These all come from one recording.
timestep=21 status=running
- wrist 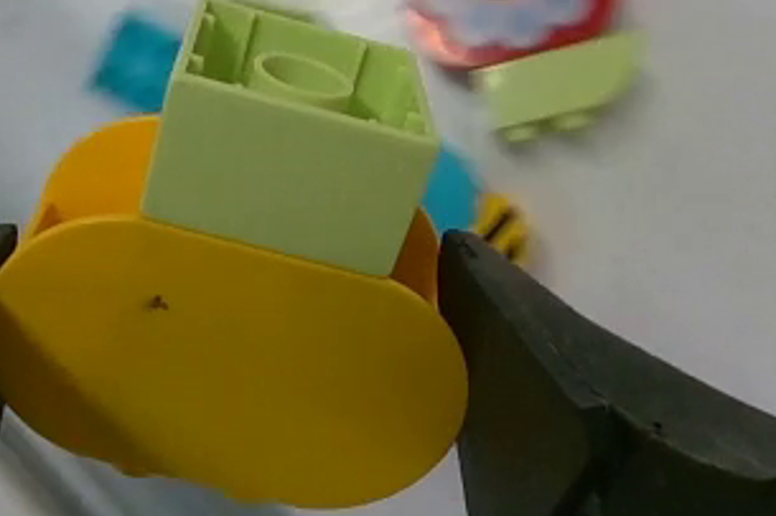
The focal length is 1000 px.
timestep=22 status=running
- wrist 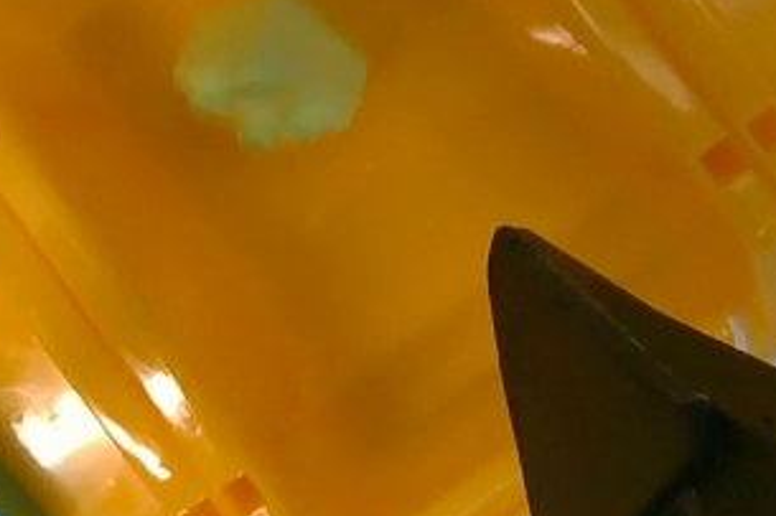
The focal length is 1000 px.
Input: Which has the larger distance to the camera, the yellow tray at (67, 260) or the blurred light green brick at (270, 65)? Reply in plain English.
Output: The blurred light green brick.
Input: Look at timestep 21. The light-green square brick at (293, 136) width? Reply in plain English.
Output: About 3.1 centimeters, judging by the image.
